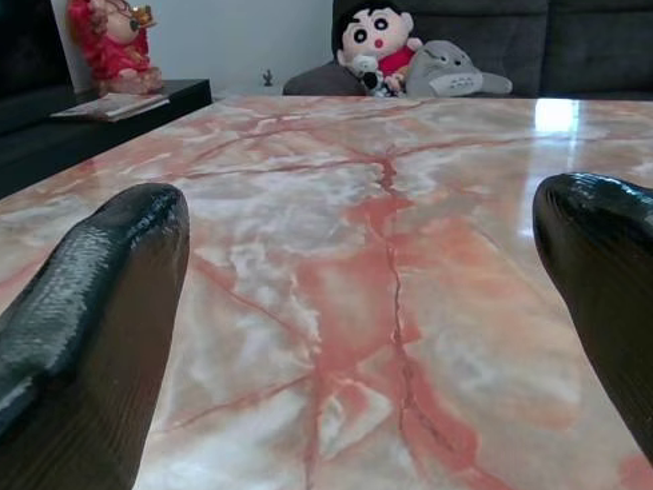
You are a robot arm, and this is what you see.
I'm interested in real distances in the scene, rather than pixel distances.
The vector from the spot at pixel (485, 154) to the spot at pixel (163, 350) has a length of 480 mm.
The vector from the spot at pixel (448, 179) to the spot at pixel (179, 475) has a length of 339 mm.
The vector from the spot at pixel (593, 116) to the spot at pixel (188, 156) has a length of 457 mm.
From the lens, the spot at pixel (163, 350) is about 88 mm away.
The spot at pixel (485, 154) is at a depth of 521 mm.
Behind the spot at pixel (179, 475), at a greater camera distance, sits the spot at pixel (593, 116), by 408 mm.
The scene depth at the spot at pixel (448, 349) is 269 mm.
